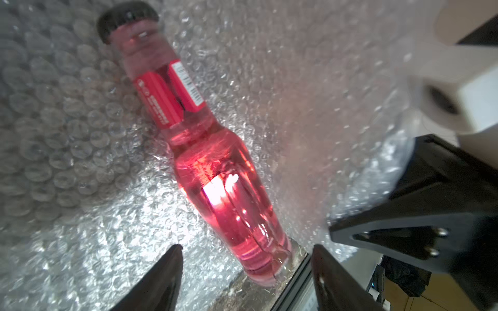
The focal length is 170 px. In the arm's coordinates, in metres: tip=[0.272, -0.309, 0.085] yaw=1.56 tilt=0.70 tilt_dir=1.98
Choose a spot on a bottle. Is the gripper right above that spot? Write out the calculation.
Bottle: pixel (218, 180)
Spot straight below the gripper: (220, 227)
Gap right in the image ≈ -0.001 m
Gap up in the image ≈ 0.033 m
Image right, in the arm's axes = (cos(yaw), sin(yaw)) = (cos(1.56), sin(1.56)) = (0.011, 1.000)
Image up, in the arm's axes = (-sin(yaw), cos(yaw)) = (-1.000, 0.011)
Move = gap right × image right + gap up × image up = -0.001 × (0.011, 1.000) + 0.033 × (-1.000, 0.011) = (-0.033, -0.001) m
Target = tip + move = (0.272, -0.309) + (-0.033, -0.001) = (0.239, -0.310) m
Distance to move = √((-0.033)² + (-0.001)²) = 0.033 m
Lined up (within 0.02 m)? 0.033 ≥ 0.02, so no
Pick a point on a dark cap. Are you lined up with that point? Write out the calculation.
Dark cap: pixel (128, 12)
Spot straight below the gripper: (220, 227)
Gap right in the image ≈ -0.038 m
Gap up in the image ≈ 0.114 m
Image right, in the arm's axes = (cos(yaw), sin(yaw)) = (cos(1.56), sin(1.56)) = (0.011, 1.000)
Image up, in the arm's axes = (-sin(yaw), cos(yaw)) = (-1.000, 0.011)
Move = gap right × image right + gap up × image up = -0.038 × (0.011, 1.000) + 0.114 × (-1.000, 0.011) = (-0.114, -0.037) m
Target = tip + move = (0.272, -0.309) + (-0.114, -0.037) = (0.158, -0.346) m
Distance to move = √((-0.114)² + (-0.037)²) = 0.120 m
Lined up (within 0.02 m)? 0.120 ≥ 0.02, so no
